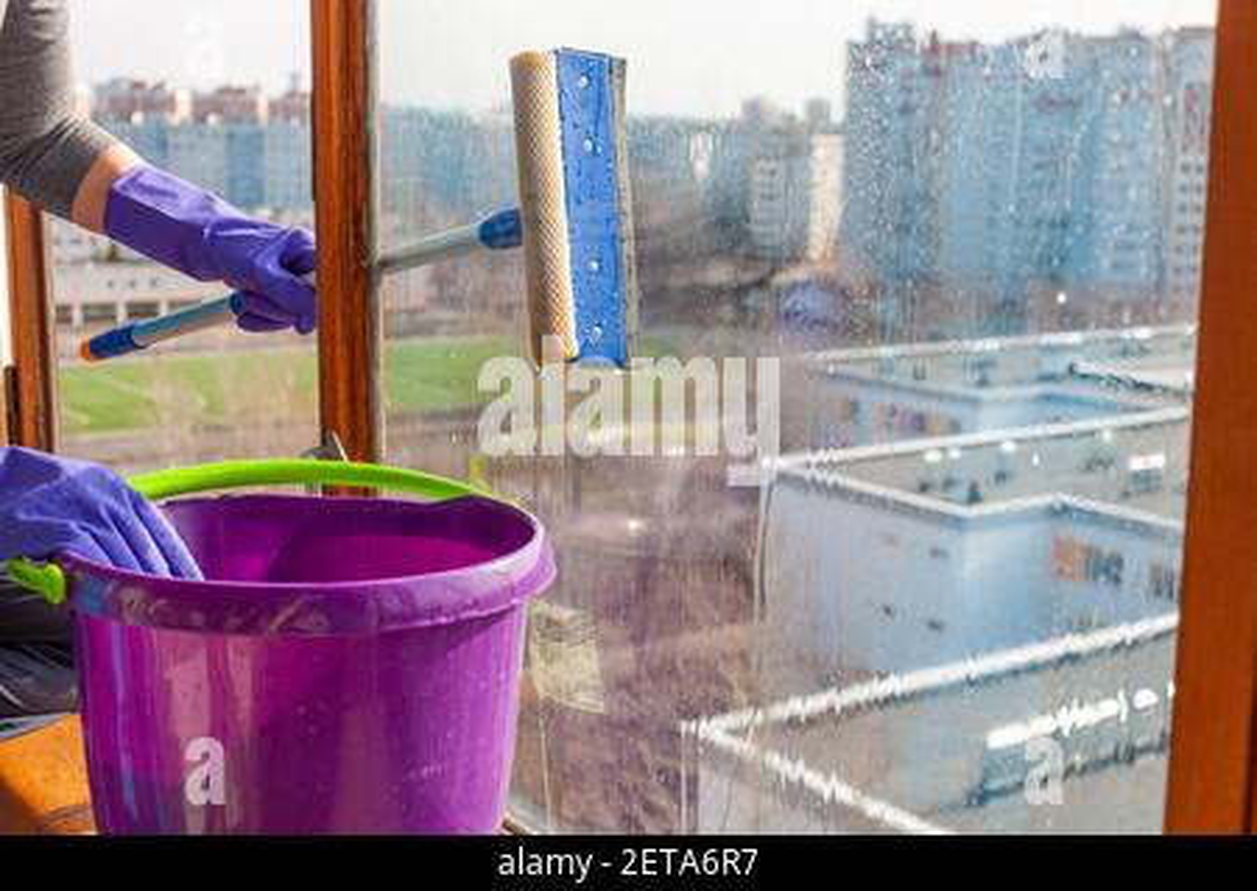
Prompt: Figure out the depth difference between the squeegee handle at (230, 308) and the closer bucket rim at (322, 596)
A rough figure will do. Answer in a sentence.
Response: The squeegee handle at (230, 308) is farther from the camera than the bucket rim at (322, 596) by 0.6 m.

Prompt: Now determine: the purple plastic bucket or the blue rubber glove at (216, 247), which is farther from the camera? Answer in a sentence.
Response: Of the pair the purple plastic bucket and the blue rubber glove at (216, 247), the one farther out is the blue rubber glove.

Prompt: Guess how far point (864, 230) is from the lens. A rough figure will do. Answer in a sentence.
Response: The z-distance from the camera to point (864, 230) is 1.5 m.

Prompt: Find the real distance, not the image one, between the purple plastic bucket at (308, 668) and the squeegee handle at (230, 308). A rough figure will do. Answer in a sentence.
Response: The 3D distance between the purple plastic bucket at (308, 668) and the squeegee handle at (230, 308) comes to 0.6 m.

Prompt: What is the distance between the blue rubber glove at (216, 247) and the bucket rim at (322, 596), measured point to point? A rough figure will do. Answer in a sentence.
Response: The straight-line distance between the blue rubber glove at (216, 247) and the bucket rim at (322, 596) is 0.6 m.

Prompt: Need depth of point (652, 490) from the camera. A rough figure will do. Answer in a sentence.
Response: The estimated depth of point (652, 490) from the camera is 1.7 m.

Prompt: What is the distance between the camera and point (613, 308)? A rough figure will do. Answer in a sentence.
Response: The scene depth at point (613, 308) is 1.6 m.

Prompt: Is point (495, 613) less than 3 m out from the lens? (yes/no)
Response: Yes.

